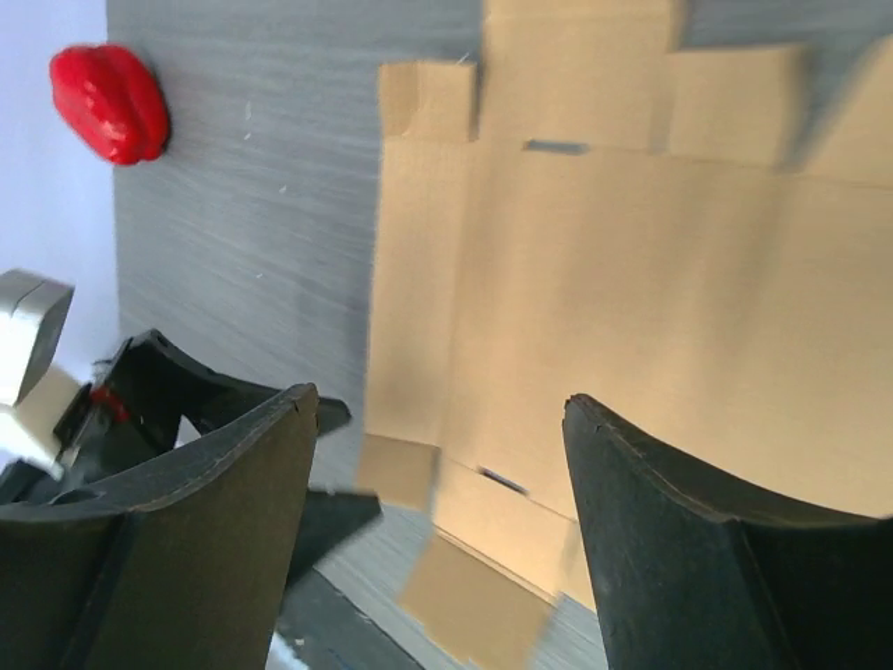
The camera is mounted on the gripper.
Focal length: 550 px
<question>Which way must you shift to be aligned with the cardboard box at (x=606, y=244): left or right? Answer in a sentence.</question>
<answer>To center on the cardboard box at (x=606, y=244), the arm must translate right.</answer>
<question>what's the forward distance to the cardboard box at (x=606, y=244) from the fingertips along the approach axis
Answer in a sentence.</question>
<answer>For the fingertips to be even with the cardboard box at (x=606, y=244), the arm must advance 10.6 centimeters.</answer>
